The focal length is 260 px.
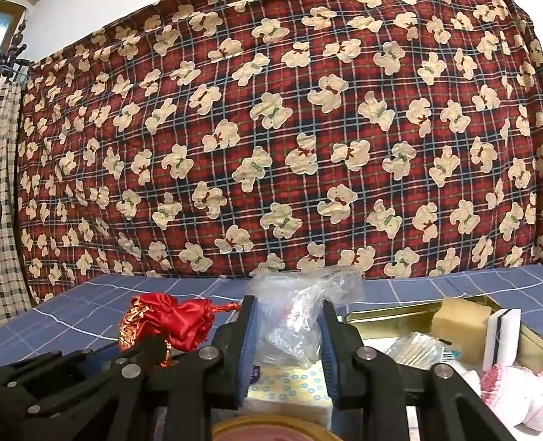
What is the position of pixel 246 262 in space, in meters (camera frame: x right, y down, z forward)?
(-0.051, 0.084, 0.520)

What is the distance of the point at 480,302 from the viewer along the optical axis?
238mm

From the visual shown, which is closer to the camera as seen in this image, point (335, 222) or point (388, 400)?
point (388, 400)

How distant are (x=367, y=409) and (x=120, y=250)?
0.685 m

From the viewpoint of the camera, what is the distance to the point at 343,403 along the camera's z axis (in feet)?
0.195

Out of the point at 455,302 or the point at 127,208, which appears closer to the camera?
the point at 455,302

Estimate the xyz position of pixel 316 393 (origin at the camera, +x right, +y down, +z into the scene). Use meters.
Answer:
(0.030, 0.119, 0.149)

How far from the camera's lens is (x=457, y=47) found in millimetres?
370

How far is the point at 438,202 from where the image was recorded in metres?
0.443

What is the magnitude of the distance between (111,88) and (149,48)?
151mm

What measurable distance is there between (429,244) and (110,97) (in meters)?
0.828

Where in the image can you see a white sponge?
(501,338)

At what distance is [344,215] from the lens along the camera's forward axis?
1.551ft

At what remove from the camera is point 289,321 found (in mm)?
118

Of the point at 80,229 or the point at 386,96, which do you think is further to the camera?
the point at 80,229

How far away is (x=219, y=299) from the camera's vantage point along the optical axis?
0.435 meters

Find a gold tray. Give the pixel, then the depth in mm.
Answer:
(387, 315), 261 mm

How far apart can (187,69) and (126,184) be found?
29.3cm

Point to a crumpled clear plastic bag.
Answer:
(294, 312)

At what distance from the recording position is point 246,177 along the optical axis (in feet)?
1.573

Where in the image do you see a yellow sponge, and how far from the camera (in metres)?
[461, 315], 0.196 metres
